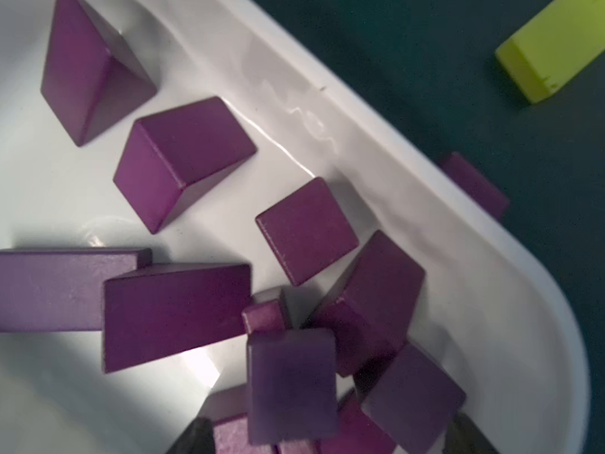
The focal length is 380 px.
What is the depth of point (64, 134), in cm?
16.6
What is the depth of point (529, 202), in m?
0.18
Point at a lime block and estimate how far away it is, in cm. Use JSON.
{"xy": [575, 25], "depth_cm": 16.6}
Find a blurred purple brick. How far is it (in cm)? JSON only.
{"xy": [291, 385], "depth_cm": 12.6}
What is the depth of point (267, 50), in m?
0.11
